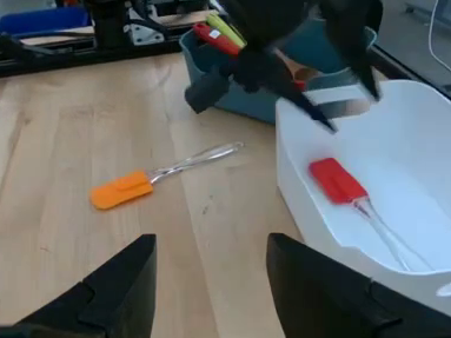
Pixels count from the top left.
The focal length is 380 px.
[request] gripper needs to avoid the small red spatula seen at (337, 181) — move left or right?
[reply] Left
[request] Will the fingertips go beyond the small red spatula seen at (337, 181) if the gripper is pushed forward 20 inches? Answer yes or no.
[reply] Yes
